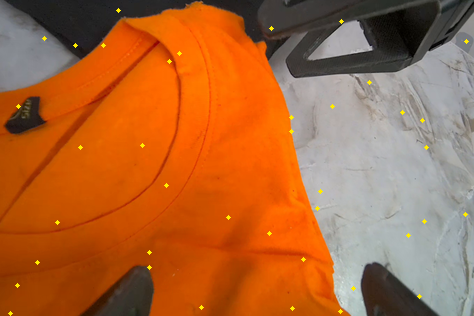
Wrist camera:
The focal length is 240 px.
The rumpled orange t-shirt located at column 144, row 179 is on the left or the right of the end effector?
left
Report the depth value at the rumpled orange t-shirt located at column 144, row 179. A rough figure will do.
approx. 5 inches
